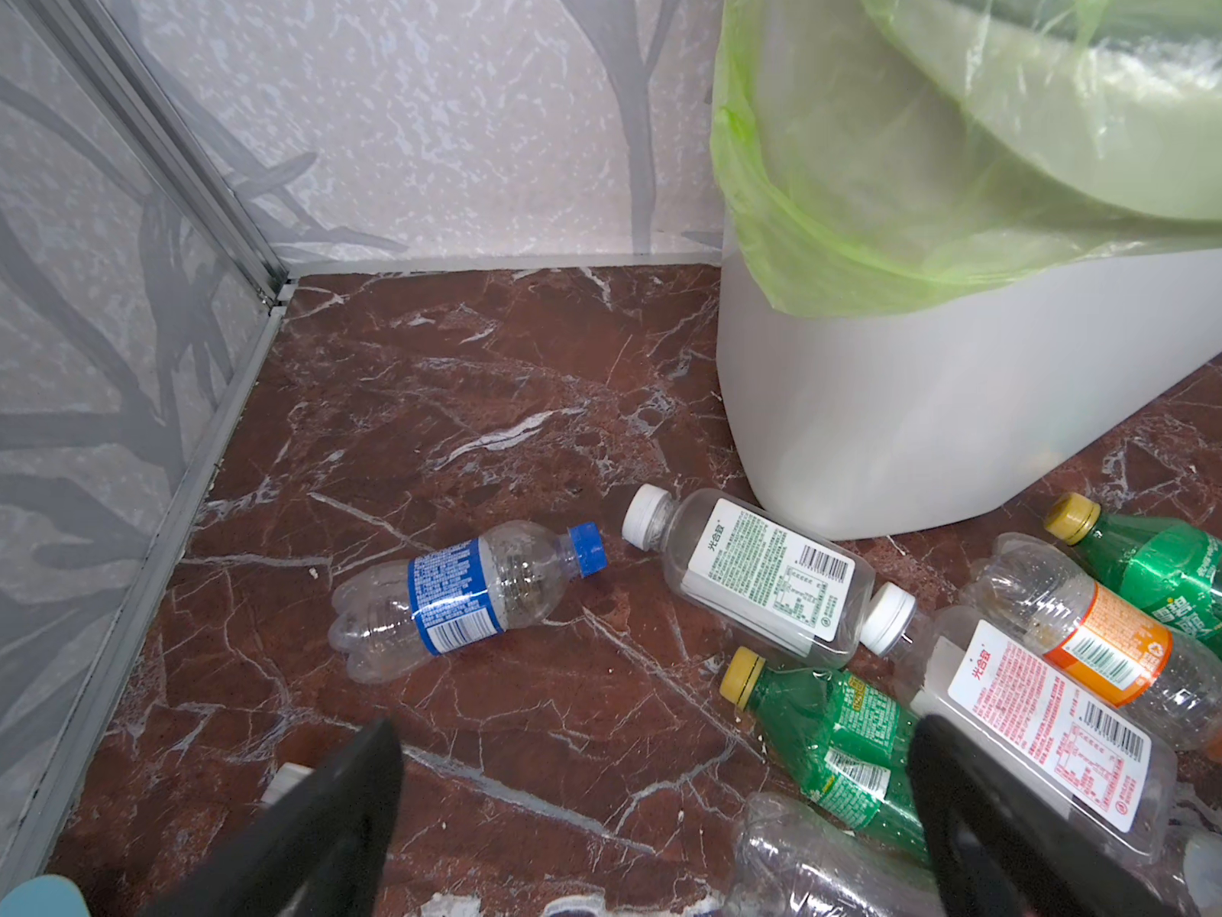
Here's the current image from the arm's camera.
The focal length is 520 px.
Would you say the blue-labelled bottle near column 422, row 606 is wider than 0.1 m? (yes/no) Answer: No
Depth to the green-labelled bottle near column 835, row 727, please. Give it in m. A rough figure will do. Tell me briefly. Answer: I'd estimate 0.28 m.
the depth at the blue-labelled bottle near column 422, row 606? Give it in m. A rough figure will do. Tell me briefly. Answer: Maybe 0.29 m.
